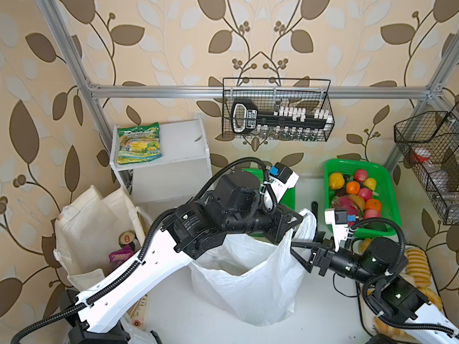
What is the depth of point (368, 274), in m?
0.533
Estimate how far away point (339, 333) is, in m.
0.803
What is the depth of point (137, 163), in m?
0.807
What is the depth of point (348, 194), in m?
1.111
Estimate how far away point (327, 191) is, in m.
1.051
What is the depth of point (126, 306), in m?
0.420
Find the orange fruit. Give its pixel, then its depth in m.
(353, 187), 1.106 m
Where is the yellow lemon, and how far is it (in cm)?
(336, 180), 109.6 cm
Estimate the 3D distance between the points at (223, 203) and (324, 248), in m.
0.251
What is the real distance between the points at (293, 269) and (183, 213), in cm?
33.7
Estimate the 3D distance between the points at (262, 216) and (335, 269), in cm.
22.0
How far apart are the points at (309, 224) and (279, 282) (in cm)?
16.3
